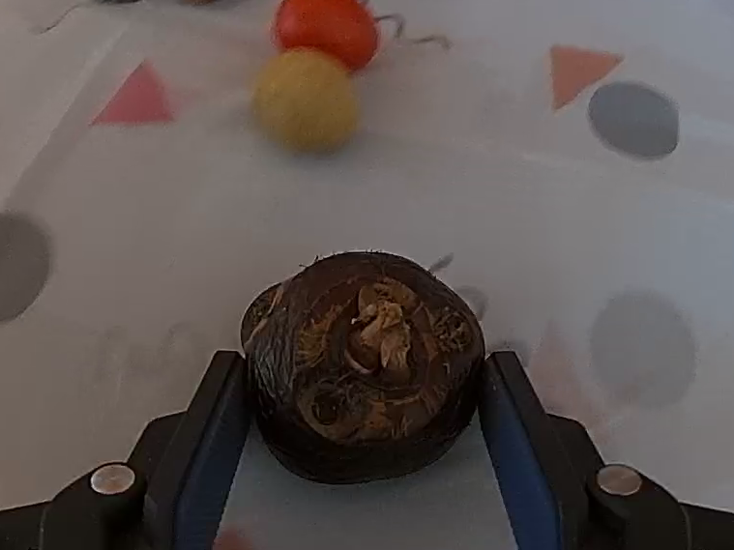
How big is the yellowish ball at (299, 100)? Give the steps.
True size ≈ 2.7 cm
Opposite edges: (252, 100), (357, 100)
Size in the image = 357 − 252 = 105 px
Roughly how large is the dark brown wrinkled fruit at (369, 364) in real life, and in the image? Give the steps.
True size ≈ 4.4 cm
Opposite edges: (252, 386), (482, 344)
Size in the image = √((482 − 252)² + (386 − 344)²) = 234 px
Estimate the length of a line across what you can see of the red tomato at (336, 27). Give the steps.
True size ≈ 3.0 cm
Opposite edges: (278, 9), (378, 40)
Size in the image = √((378 − 278)² + (40 − 9)²) = 105 px
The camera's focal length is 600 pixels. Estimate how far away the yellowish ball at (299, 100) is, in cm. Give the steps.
Distance from the camera = focal length × true size / size in the image = 600 × 2.7 / 105 = 15.4 cm
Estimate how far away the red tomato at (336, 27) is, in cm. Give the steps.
Distance from the camera = focal length × true size / size in the image = 600 × 3.0 / 105 = 17.1 cm
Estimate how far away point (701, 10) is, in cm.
20.5
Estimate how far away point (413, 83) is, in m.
0.18
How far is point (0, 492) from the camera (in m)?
0.11
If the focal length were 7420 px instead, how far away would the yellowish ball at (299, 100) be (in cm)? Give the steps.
Distance from the camera = focal length × true size / size in the image = 7420 × 2.7 / 105 = 190.8 cm
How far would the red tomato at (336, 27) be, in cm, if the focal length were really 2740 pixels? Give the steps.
Distance from the camera = focal length × true size / size in the image = 2740 × 3.0 / 105 = 78.3 cm
